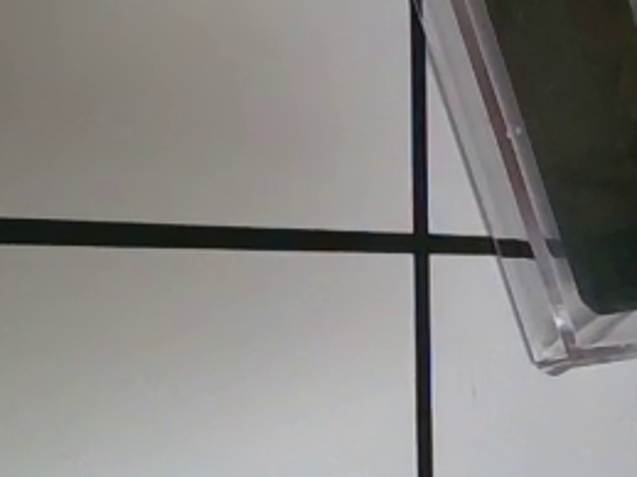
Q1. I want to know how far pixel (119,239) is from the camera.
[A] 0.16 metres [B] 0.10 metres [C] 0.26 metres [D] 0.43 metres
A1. A

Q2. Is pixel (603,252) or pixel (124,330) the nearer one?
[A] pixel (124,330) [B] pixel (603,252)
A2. A

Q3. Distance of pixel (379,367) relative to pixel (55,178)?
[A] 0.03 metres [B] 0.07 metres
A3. B

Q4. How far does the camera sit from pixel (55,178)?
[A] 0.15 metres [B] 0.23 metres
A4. A

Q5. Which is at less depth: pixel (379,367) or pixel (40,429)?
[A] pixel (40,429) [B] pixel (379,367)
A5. A

